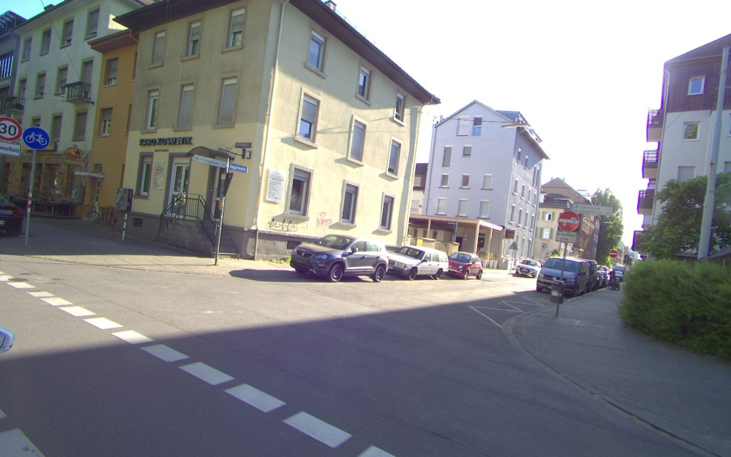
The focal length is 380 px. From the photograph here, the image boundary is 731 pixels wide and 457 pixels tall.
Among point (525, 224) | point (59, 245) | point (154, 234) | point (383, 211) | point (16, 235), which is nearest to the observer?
point (59, 245)

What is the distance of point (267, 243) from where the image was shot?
14591mm

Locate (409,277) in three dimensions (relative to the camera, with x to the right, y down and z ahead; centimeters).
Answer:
(197, 170, 1730)

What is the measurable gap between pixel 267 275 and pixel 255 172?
403 cm

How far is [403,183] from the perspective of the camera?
22.0 meters

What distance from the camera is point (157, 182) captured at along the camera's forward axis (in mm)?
16942

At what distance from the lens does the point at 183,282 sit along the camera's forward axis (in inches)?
344

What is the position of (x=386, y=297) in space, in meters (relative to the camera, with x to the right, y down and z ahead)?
(0.55, 1.61, 10.71)

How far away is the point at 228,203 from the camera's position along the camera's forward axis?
14.3 metres

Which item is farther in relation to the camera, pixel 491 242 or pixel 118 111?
pixel 491 242

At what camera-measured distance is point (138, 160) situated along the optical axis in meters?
17.9

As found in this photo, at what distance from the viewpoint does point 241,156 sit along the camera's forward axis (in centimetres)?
1416

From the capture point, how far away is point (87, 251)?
10949 mm

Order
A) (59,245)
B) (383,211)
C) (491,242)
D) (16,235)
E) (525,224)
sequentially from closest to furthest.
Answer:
(59,245), (16,235), (383,211), (491,242), (525,224)

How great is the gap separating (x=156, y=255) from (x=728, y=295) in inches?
561

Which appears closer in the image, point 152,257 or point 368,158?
point 152,257

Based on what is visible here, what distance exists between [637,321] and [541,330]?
256 cm

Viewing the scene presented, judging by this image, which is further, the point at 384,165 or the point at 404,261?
the point at 384,165

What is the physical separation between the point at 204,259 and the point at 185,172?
18.4ft

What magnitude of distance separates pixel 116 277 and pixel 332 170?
1038 centimetres

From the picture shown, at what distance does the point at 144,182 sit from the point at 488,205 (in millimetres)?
31188

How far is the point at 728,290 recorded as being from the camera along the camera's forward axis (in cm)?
696

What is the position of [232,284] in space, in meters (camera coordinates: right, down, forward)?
(-3.48, 1.12, 9.66)
